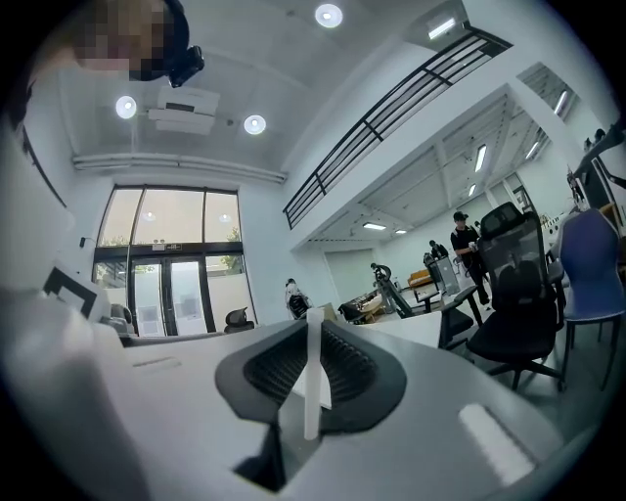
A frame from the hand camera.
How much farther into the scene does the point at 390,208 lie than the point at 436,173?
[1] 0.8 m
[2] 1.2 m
[2] 1.2 m

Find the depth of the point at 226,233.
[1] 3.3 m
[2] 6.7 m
[1] 3.3 m

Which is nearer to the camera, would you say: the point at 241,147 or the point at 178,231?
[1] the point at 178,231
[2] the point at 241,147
[1] the point at 178,231

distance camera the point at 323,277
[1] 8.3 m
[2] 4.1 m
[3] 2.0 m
[2] 4.1 m

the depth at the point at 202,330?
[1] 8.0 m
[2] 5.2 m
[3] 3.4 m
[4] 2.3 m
[4] 2.3 m

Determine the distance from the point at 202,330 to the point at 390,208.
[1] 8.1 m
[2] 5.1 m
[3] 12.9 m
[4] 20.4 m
[2] 5.1 m

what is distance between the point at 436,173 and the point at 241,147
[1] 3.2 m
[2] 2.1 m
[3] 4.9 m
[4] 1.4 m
[3] 4.9 m

